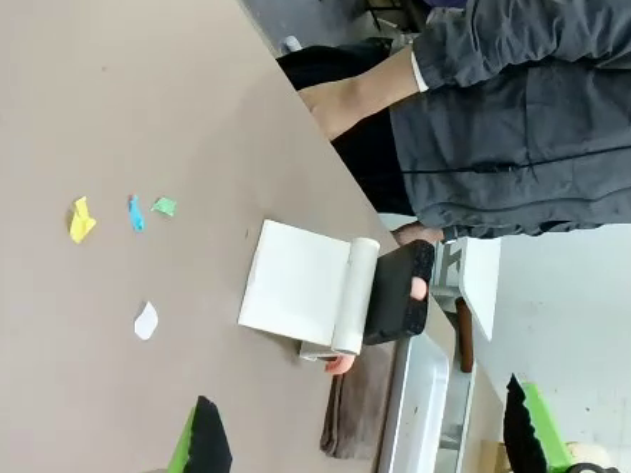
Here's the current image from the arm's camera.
In this picture, how far from the camera is point [534, 98]?
68 centimeters
In this picture, how far from the camera is point [430, 338]?
94 centimeters
In this picture, how far from the camera is point [562, 277]?
356 centimeters
